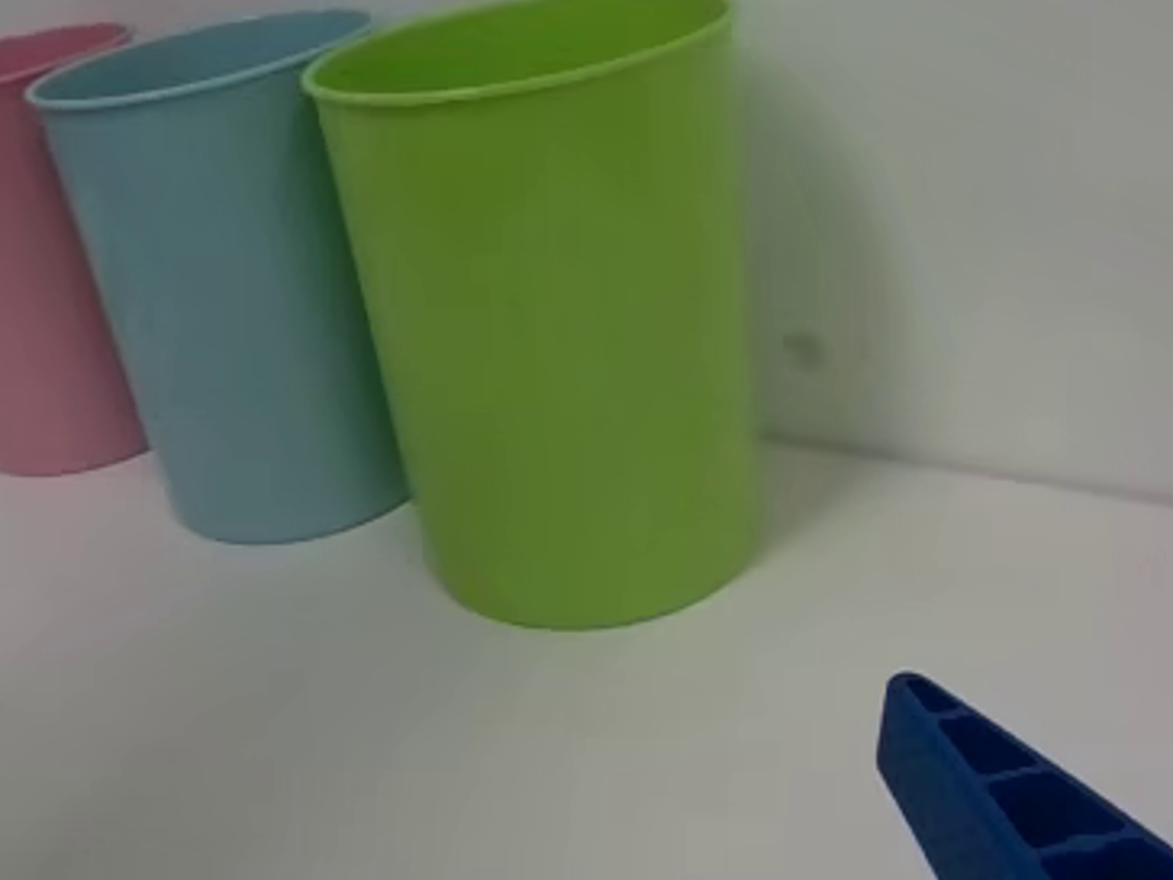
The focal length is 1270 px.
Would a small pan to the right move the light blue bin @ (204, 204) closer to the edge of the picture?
yes

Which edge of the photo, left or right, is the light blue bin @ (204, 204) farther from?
right

